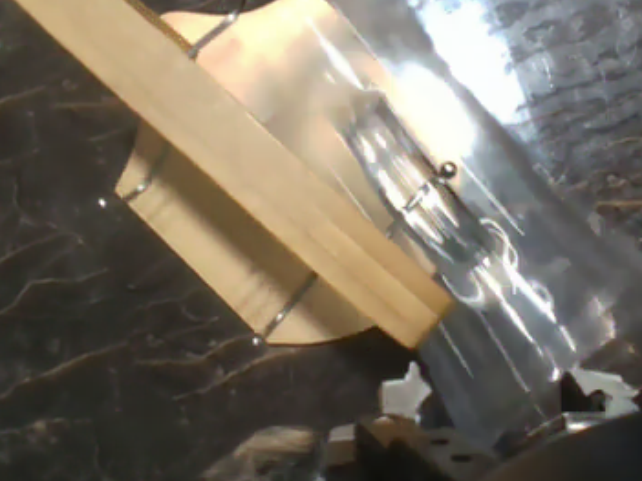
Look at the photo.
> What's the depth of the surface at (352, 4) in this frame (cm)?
44
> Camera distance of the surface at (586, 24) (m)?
0.42
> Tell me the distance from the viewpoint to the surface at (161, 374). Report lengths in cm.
45
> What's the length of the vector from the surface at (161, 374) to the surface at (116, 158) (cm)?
12
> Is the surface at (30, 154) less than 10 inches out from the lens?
Nope.
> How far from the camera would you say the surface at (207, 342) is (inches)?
18
